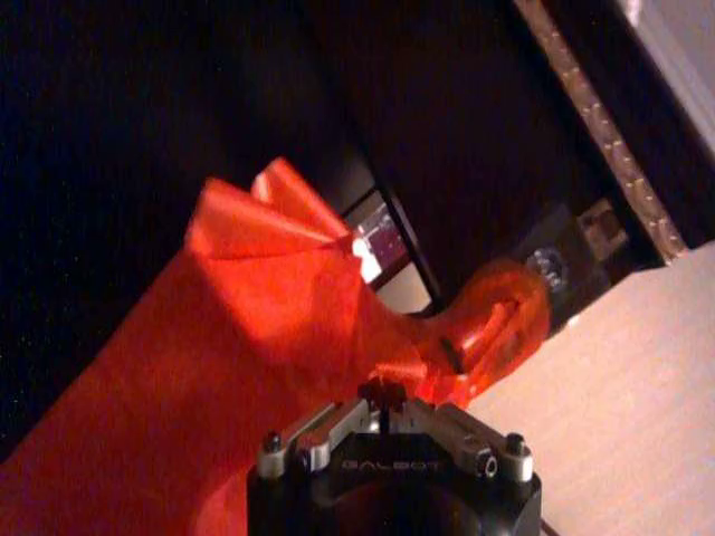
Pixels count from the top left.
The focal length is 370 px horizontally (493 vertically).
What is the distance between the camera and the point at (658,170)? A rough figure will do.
23 cm.
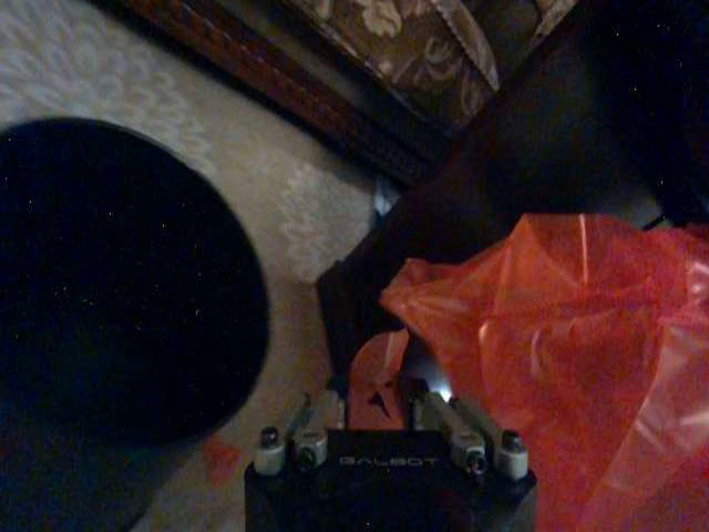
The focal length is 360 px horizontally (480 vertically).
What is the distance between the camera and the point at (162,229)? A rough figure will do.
39 cm.
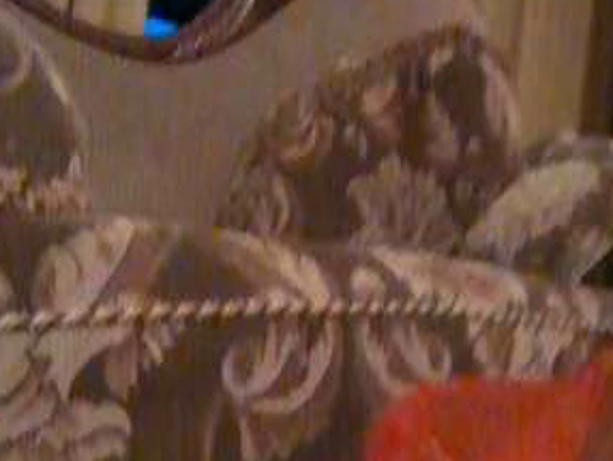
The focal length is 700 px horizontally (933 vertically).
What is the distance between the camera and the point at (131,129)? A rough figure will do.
152 cm.
